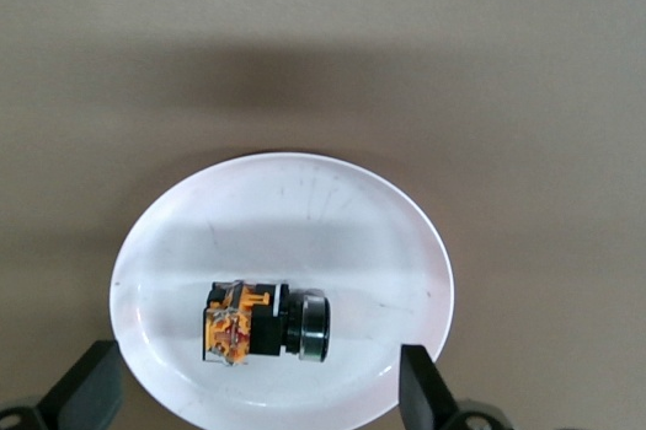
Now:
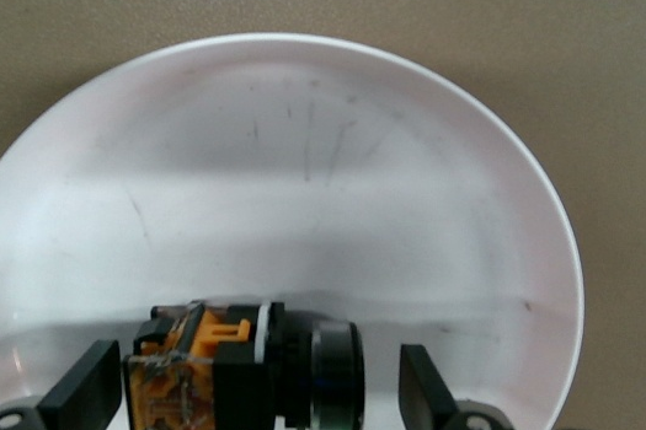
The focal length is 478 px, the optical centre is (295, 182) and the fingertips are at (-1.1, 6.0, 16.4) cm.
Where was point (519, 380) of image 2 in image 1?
[421, 334]
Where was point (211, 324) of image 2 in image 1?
[247, 294]
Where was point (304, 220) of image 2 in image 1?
[304, 239]
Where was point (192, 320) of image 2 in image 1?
[236, 291]
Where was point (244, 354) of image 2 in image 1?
[267, 311]
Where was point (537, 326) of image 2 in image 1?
[432, 305]
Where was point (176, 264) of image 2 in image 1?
[230, 259]
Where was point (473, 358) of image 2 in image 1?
[396, 321]
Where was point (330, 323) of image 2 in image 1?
[313, 297]
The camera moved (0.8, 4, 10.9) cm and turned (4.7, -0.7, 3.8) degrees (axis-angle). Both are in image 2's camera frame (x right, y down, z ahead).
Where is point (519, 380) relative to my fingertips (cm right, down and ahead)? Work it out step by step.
Same point in image 1: (421, 334)
Lens distortion: small
With the camera's turn undone = (421, 334) rotated by (-4.7, 0.7, -3.8) degrees = (443, 370)
Disparity in x = 443 - 519 = -76 px
Pixels from centre = 443 - 295 = 148 px
Depth = (focal length * move right - pixels from centre * move ahead) / disparity = (478 * 0.8 - 148 * 10.9) / (-76) = (382.4 - 1613.2) / (-76) = -1230.8 / (-76) = 16.2 cm
Right of the camera = (x - centre x) * depth / focal length = (519 - 295) * 16.2 / 478 = 7.6 cm
Down from the camera = (y - centre y) * depth / focal length = (380 - 182) * 16.2 / 478 = 6.7 cm
Offset = (right, down, depth) - fingertips = (7.6, 6.7, 16.2) - (-1.1, 6.0, 16.4) = (8.7, 0.7, -0.2) cm
Between the fingers? no
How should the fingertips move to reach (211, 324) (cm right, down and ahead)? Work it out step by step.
Same point in image 1: (247, 294)
Lens distortion: small
With the camera's turn undone = (247, 294) rotated by (-4.7, 0.7, -3.8) degrees = (261, 339)
Disparity in x = 261 - 211 = 50 px
Pixels from centre = 261 - 295 = -34 px
Depth = (focal length * move right - pixels from centre * move ahead) / disparity = (478 * 0.8 - (-34) * 10.9) / 50 = (382.4 - (-370.6)) / 50 = 753 / 50 = 15.1 cm
Right of the camera = (x - centre x) * depth / focal length = (211 - 295) * 15.1 / 478 = -2.7 cm
Down from the camera = (y - centre y) * depth / focal length = (324 - 182) * 15.1 / 478 = 4.5 cm
Offset = (right, down, depth) - fingertips = (-2.7, 4.5, 15.1) - (-1.1, 6.0, 16.4) = (-1.6, -1.5, -1.3) cm
Between the fingers? maybe
